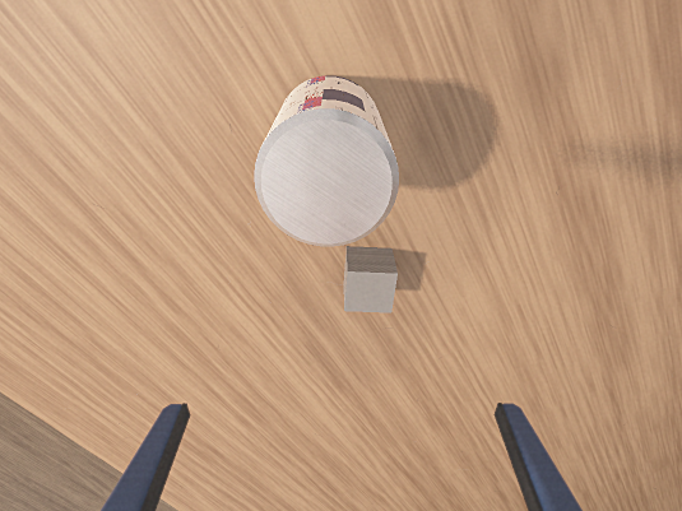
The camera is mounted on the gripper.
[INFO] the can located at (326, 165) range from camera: 20 centimetres
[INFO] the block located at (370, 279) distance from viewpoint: 33 centimetres
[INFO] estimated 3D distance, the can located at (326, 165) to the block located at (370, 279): 14 centimetres
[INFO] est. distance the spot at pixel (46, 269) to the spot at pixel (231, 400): 22 centimetres
